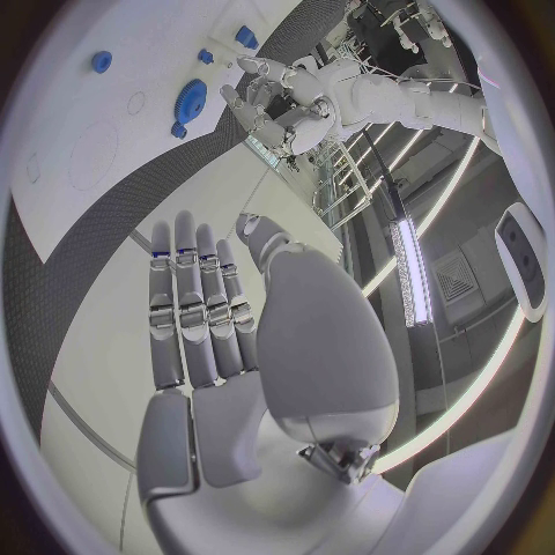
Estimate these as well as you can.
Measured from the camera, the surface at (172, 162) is 9.7 in away.
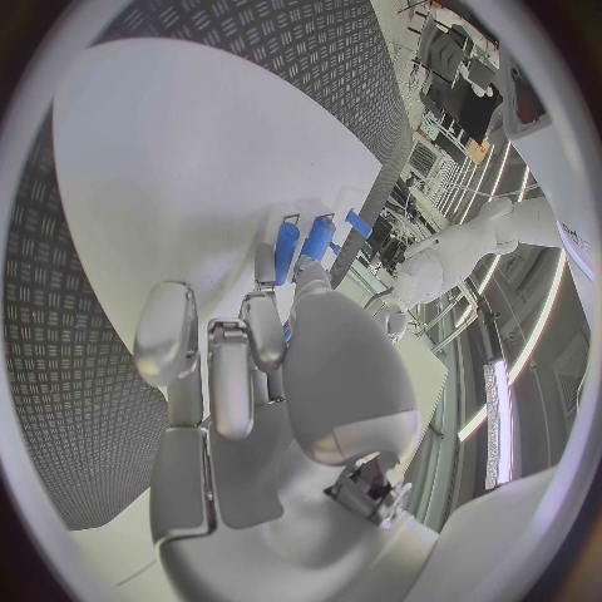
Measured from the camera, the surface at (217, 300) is 4.9 in away.
